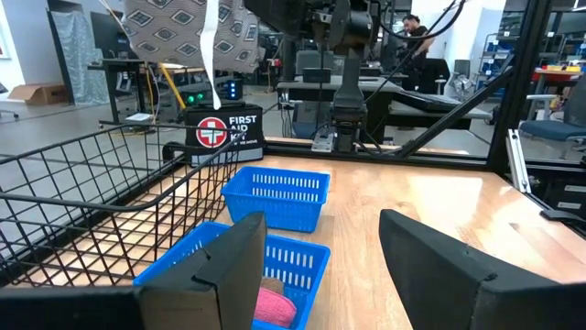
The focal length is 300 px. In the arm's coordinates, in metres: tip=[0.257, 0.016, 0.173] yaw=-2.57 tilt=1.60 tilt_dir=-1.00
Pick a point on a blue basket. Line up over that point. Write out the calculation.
Blue basket: at (276, 261)
Going straight down, the gripper lands: below the picture
Offset right in the picture: about -0.027 m
Offset up in the picture: about 0.174 m
Picture right, in the arm's axes = (cos(yaw), sin(yaw)) = (cos(-2.57), sin(-2.57)) = (-0.841, -0.541)
Picture up, in the arm's axes = (-sin(yaw), cos(yaw)) = (0.541, -0.841)
Move = offset right * picture right + offset up * picture up = -0.027 * (-0.841, -0.541) + 0.174 * (0.541, -0.841) = (0.117, -0.132) m
New position = tip + move = (0.257, 0.016) + (0.117, -0.132) = (0.374, -0.116) m
Length of the move = sqrt(0.117^2 + (-0.132)^2) = 0.176 m
Lined up already (within 0.02 m)? 0.176 >= 0.02, so no
